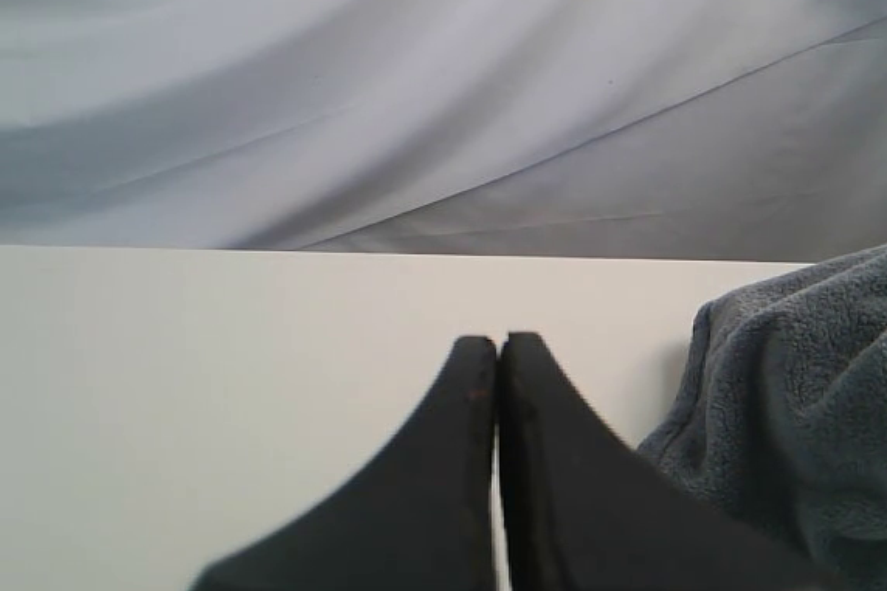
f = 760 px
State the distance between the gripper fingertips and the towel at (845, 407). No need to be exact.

About 5in

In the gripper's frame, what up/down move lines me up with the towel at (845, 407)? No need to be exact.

2in down

